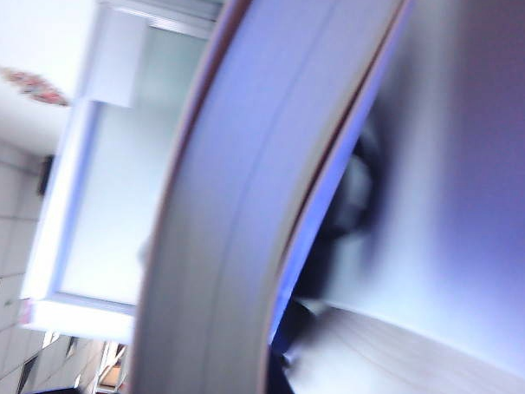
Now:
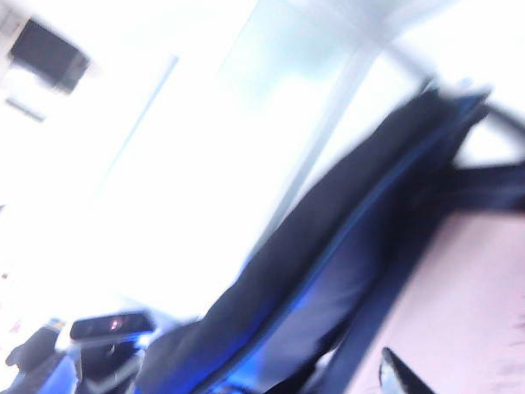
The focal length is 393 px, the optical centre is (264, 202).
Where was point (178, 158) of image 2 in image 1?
[131, 180]
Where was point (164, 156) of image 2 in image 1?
[118, 183]
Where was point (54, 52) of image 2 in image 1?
hidden
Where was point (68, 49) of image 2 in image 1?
hidden
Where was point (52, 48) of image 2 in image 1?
hidden
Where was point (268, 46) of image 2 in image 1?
[176, 72]
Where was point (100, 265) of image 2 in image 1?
[93, 285]
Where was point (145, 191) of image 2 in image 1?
[111, 215]
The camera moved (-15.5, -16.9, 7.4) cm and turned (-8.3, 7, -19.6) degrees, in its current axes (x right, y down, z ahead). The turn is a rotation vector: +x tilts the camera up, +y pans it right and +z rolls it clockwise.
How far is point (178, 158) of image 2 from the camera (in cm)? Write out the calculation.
In image 1: (131, 180)
Lens distortion: small
With the camera's turn undone = (131, 180) rotated by (8.3, -7, 19.6) degrees = (98, 65)
Parallax in y = 65 - 158 = -93 px
Pixels from centre = 65 - 202 = -137 px
Depth = (focal length · move down - pixels from centre · move ahead) / parallax = (393 · (-16.9) - (-137) · 7.4) / (-93) = (-6641.7 - (-1013.8)) / (-93) = -5627.9 / (-93) = 60.5 cm
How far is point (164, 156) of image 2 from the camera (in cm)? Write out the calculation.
In image 1: (118, 183)
Lens distortion: small
With the camera's turn undone = (118, 183) rotated by (8.3, -7, 19.6) degrees = (83, 63)
Parallax in y = 63 - 156 = -93 px
Pixels from centre = 63 - 202 = -139 px
Depth = (focal length · move down - pixels from centre · move ahead) / parallax = (393 · (-16.9) - (-139) · 7.4) / (-93) = (-6641.7 - (-1028.6)) / (-93) = -5613.1 / (-93) = 60.4 cm
